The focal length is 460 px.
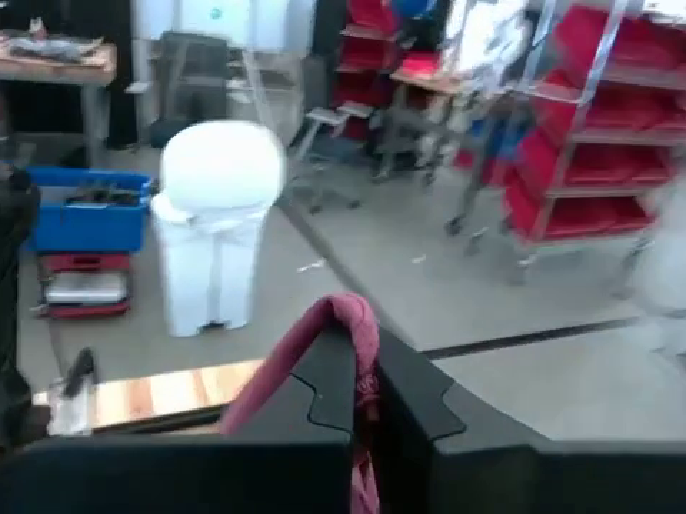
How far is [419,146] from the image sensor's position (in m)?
4.165

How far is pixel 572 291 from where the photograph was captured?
293.5cm

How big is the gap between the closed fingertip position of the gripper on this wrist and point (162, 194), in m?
1.807

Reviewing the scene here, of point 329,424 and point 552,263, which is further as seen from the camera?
point 552,263

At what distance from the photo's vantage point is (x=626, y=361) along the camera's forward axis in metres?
2.359

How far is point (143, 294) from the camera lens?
2209 mm

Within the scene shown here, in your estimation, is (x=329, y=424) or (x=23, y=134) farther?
(x=23, y=134)

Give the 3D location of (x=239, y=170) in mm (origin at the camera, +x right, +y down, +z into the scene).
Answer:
(-362, -300, 1590)

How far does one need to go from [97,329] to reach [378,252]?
174.2 centimetres

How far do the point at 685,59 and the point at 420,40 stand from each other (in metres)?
1.724

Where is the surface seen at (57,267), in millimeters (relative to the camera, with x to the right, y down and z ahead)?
(-1258, 47, 1954)

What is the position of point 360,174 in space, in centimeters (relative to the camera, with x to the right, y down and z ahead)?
(15.9, -77.4, 439.9)

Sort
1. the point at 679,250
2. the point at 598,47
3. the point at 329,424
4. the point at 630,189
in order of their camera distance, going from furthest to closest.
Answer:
the point at 679,250 > the point at 630,189 > the point at 598,47 > the point at 329,424

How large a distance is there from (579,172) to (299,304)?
5.916 feet

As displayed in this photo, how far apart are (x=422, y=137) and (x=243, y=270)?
2.712m

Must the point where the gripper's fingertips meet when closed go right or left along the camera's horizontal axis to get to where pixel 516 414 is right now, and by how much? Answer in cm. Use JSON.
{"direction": "right", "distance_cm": 68.8}

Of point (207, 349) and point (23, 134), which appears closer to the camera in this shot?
point (207, 349)

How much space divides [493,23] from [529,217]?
1.273 m

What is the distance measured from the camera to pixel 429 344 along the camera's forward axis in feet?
7.296

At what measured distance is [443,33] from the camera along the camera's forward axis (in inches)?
139.44

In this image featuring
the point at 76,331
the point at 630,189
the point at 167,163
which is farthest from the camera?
the point at 630,189

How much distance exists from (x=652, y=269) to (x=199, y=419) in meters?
3.666

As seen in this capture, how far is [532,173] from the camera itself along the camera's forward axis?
9.367 feet

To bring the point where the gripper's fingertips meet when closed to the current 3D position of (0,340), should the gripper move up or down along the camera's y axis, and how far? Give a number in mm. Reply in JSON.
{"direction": "down", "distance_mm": 74}

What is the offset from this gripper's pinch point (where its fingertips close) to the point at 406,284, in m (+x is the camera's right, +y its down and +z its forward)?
(0.359, 0.143, 2.612)

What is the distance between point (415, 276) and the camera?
111.39 inches

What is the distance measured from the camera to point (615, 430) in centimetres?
189.8
